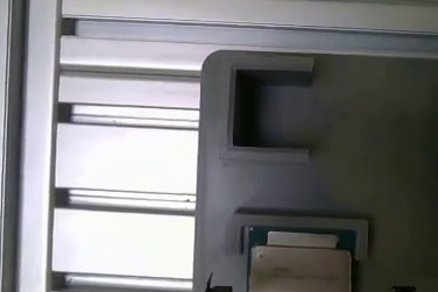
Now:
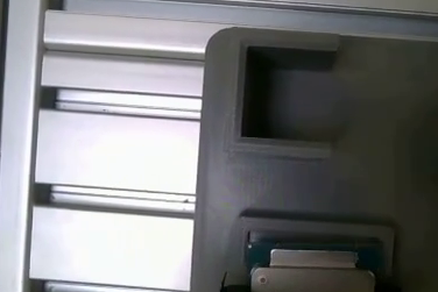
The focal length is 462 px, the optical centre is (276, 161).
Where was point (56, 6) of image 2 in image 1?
[70, 31]
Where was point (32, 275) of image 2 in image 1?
[54, 268]
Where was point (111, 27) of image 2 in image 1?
[118, 49]
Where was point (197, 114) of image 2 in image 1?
[196, 124]
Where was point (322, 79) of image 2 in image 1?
[304, 92]
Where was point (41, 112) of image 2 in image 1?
[59, 125]
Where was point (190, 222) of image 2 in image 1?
[192, 219]
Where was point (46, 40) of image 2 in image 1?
[61, 62]
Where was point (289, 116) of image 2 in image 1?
[276, 125]
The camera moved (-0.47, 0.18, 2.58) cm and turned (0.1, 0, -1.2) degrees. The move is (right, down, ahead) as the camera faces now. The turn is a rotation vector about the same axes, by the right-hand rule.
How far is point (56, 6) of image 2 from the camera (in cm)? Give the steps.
Same point in image 1: (70, 31)
Lens distortion: small
Without the rotation = (70, 31) rotated by (-0.1, 0, 1.2) degrees = (73, 28)
Shift in y = 28 − 6 = 22 px
Pixels from centre = 28 − 161 = -133 px
Depth = (focal length × move down − pixels from centre × move ahead) ÷ shift = (462 × 0.18 − (-133) × 2.58) ÷ 22 = (83.16 − (-343.14)) ÷ 22 = 426.3 ÷ 22 = 19.4 cm
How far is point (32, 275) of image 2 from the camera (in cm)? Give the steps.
Same point in image 1: (54, 268)
Lens distortion: small
Without the rotation = (54, 268) rotated by (-0.1, 0, 1.2) degrees = (52, 264)
Shift in x = 52 − 32 = 20 px
Pixels from centre = 52 − 276 = -224 px
Depth = (focal length × move right − pixels from centre × move ahead) ÷ shift = (462 × (-0.47) − (-224) × 2.58) ÷ 20 = (-217.14 − (-577.92)) ÷ 20 = 360.78 ÷ 20 = 18.0 cm
